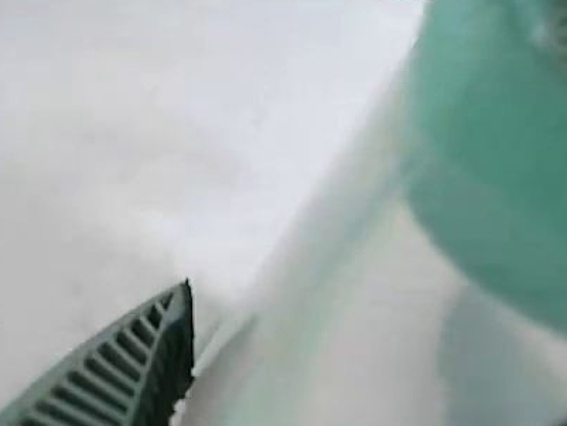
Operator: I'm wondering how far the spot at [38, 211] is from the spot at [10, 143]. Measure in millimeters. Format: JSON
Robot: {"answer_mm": 40}
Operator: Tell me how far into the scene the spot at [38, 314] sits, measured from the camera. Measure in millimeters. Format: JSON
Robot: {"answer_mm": 229}
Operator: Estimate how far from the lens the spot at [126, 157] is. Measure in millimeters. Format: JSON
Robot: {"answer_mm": 285}
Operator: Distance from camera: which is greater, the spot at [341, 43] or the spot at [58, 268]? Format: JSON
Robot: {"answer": "spot at [341, 43]"}
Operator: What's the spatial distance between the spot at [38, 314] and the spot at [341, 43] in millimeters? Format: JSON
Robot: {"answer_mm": 231}
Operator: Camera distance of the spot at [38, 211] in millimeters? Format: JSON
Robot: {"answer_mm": 256}
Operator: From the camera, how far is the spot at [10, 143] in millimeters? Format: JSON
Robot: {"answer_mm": 273}
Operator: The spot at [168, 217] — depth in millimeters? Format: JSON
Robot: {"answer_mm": 270}
